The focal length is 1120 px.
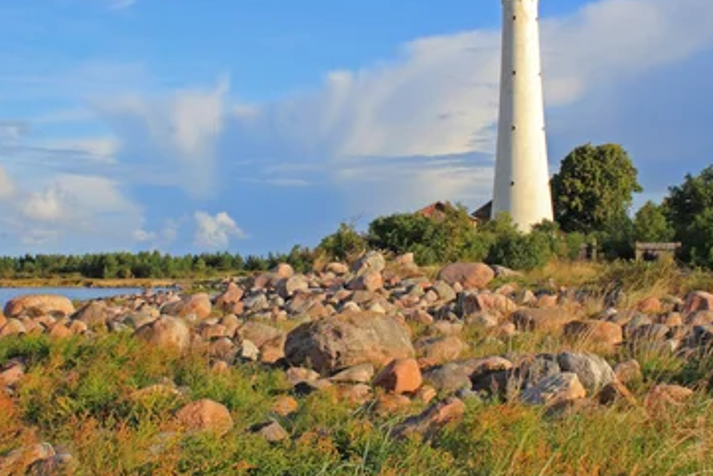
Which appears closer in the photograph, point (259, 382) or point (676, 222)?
point (259, 382)

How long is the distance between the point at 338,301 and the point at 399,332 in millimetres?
5961

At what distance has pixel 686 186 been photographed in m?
46.8

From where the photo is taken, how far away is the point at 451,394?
10765 mm

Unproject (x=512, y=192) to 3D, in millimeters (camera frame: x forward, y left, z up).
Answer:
(40221, -5549, 1620)

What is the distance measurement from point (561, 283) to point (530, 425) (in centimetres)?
1724

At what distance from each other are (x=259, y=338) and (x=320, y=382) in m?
2.67

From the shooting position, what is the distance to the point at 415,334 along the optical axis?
1551cm

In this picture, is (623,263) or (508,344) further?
(623,263)

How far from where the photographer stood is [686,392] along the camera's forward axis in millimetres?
10619

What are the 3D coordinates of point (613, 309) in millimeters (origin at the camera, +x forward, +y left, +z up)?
(17374, -3924, -1086)

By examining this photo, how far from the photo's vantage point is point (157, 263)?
134 ft

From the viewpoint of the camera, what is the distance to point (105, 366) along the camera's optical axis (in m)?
10.7

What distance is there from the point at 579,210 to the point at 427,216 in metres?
20.9

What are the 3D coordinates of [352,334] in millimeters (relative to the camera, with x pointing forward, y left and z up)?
(12577, 46, -1080)

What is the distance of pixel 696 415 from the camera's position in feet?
29.2

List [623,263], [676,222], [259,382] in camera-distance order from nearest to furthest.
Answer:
[259,382] < [623,263] < [676,222]

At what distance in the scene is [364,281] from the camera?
839 inches

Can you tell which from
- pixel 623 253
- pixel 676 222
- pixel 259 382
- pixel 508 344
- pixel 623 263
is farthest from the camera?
pixel 676 222

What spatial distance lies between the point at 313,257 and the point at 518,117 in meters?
13.7

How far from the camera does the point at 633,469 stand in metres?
6.22

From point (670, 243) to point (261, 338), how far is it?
61.9 feet

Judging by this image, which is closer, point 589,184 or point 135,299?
point 135,299
